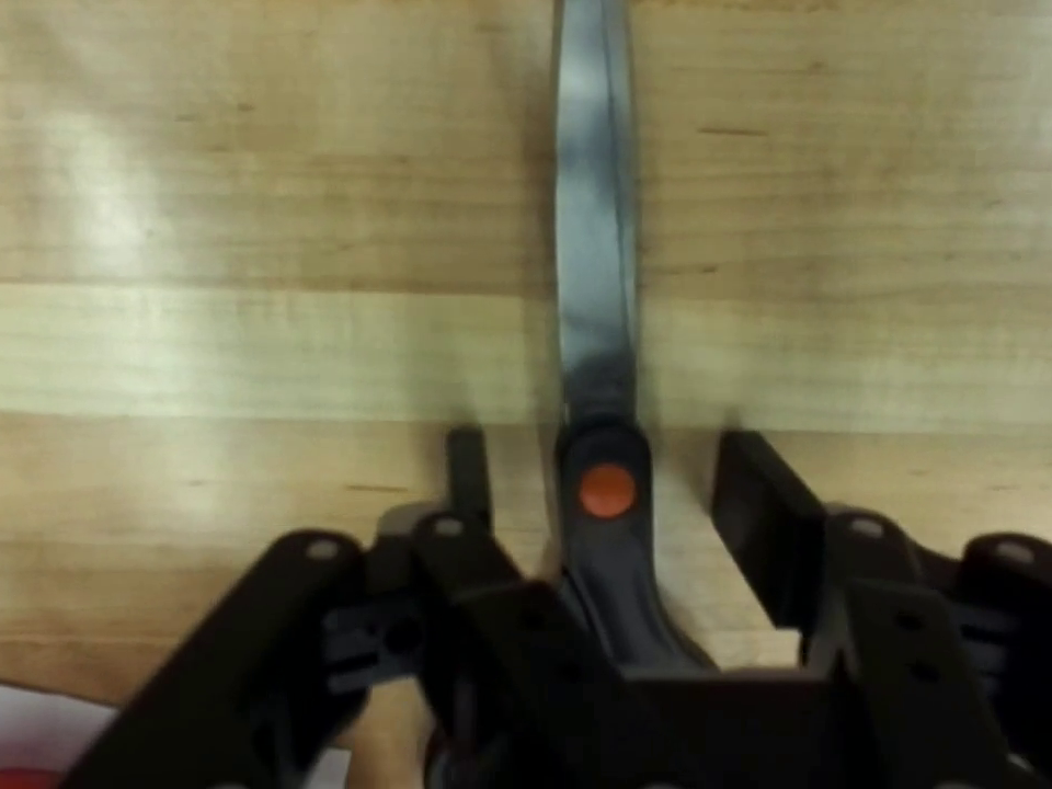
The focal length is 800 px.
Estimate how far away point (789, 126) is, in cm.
15.1
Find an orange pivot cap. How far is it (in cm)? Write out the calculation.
Pixel: (607, 490)
Edges: (579, 500), (635, 481)
Span in the image = sqrt((635 - 579)**2 + (500 - 481)**2) = 59 px
True span ~ 1.1 cm
Distance from the camera = focal length * true span / span in the image = 800 * 1.1 / 59 = 14.9 cm
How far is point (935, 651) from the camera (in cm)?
9.0
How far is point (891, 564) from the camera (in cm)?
11.5
